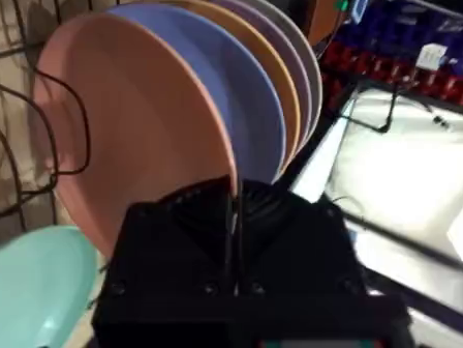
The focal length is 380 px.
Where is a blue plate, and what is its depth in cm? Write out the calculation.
Location: (228, 69)
Endpoints: (158, 4), (282, 160)
Apparent span = √((282 − 158)² + (160 − 4)²) = 199 px
Real span ≈ 12.4 cm
Depth = focal length × real span / apparent span = 380 × 12.4 / 199 = 23.7 cm
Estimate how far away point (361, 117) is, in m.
2.617
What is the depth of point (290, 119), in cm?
26.3
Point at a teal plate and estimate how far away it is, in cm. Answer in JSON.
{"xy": [10, 302], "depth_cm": 30.2}
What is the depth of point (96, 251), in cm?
33.9
